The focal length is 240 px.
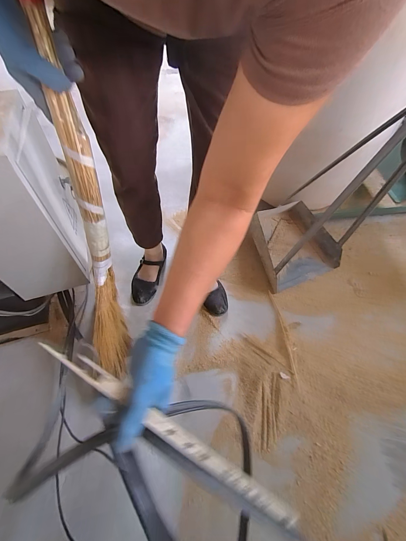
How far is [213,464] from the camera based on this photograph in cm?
31.6

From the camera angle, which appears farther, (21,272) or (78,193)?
(21,272)

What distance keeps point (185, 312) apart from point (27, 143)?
20.32 inches

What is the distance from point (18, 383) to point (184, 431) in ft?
2.172

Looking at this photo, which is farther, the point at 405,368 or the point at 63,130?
the point at 405,368

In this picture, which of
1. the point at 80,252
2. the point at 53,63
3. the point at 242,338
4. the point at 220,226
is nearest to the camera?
the point at 220,226

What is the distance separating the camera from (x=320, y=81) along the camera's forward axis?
0.170 metres

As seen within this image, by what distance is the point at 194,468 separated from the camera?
308 millimetres

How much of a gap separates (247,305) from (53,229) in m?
0.637

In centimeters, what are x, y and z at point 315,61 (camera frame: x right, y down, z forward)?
(7.2, -13.4, 15.7)

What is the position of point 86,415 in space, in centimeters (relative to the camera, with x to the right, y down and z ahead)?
(-32.2, 39.8, 67.1)

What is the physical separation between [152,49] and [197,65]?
8.8 cm

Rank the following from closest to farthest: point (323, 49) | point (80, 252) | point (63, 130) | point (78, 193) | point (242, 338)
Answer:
point (323, 49) → point (63, 130) → point (78, 193) → point (80, 252) → point (242, 338)

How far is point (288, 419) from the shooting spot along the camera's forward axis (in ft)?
2.200

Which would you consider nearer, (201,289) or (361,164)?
(201,289)

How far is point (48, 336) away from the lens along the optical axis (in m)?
0.798

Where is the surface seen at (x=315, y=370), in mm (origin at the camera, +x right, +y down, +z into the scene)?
(345, 308, 748)

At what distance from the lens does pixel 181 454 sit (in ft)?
1.011

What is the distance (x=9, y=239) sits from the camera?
0.523 m

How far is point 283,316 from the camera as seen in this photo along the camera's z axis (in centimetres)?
85.3

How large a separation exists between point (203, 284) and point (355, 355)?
71.9 centimetres

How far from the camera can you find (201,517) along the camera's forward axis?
1.809ft

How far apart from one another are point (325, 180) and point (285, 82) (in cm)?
101.6
